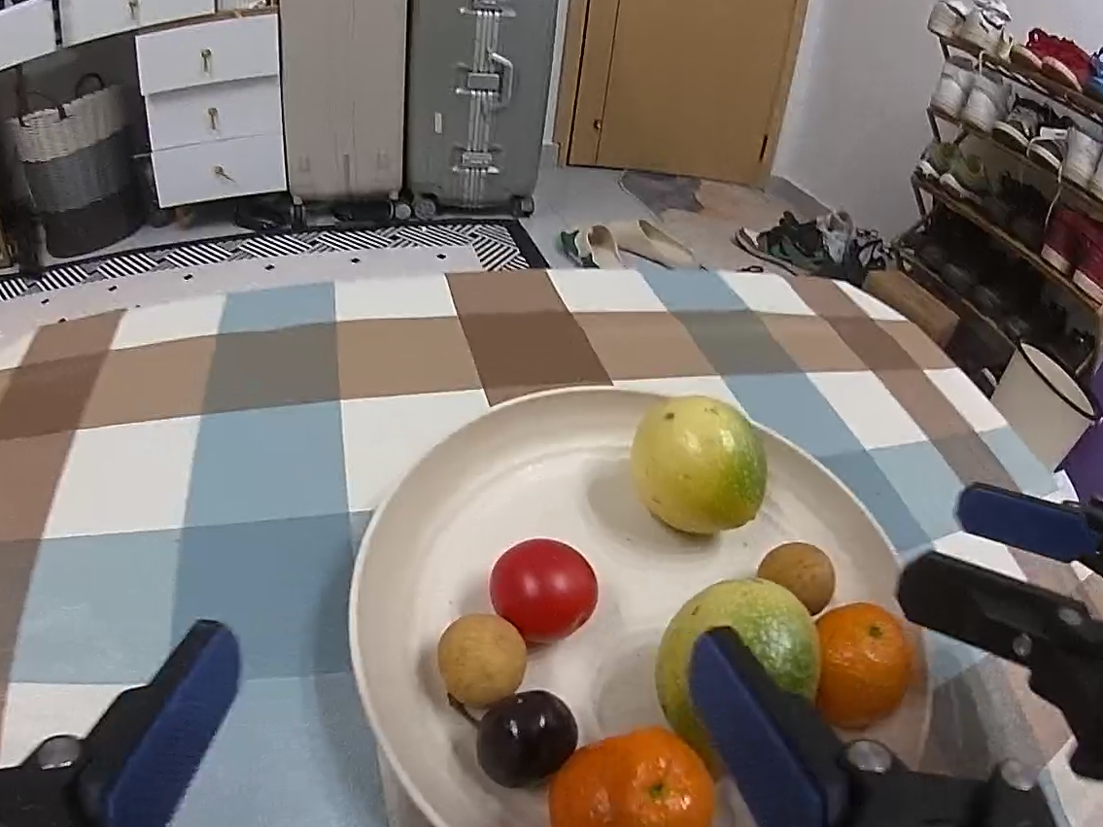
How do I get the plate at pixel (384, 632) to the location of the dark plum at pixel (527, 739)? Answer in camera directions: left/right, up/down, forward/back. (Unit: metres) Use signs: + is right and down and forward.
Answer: [0.04, 0.02, -0.03]
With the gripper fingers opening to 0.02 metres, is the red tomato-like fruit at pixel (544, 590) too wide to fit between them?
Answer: yes
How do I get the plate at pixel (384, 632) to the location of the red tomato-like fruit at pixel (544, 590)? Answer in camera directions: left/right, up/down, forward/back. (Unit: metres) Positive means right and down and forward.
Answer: [0.05, -0.01, 0.00]
